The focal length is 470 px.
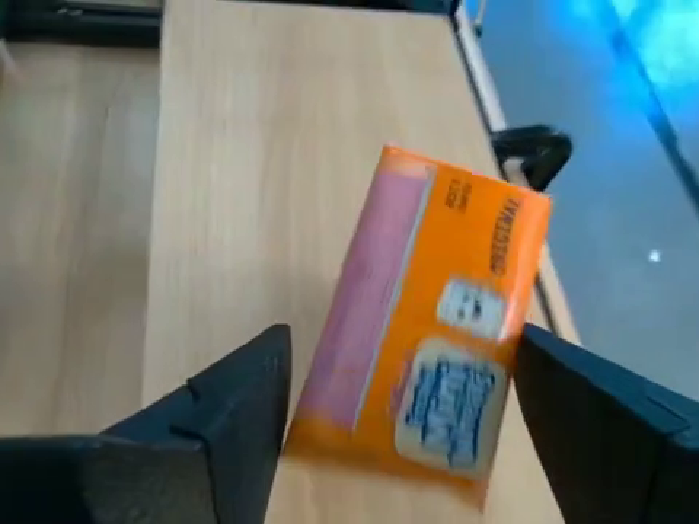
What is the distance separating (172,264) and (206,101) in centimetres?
10.6

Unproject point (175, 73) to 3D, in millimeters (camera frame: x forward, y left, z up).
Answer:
(281, 103, 112)

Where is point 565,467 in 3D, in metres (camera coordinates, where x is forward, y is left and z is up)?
(0.081, -0.038, -0.036)

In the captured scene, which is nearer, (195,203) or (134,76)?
(195,203)

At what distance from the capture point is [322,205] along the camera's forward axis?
25.4 cm

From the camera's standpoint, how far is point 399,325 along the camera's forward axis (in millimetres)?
98

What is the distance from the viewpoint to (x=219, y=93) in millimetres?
279

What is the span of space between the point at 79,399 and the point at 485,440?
0.219 metres

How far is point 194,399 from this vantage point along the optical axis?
0.069m

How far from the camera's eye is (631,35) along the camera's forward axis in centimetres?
203.1

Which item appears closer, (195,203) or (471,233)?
(471,233)

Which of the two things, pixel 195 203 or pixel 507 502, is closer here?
pixel 507 502

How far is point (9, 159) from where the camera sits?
0.948 feet

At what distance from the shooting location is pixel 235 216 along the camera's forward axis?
0.243 m

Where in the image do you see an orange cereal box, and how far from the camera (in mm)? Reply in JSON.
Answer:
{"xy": [428, 320], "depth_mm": 98}

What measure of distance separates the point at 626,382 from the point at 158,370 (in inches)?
7.27

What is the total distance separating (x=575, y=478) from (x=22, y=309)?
10.74 inches

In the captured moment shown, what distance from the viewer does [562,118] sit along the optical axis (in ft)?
5.620
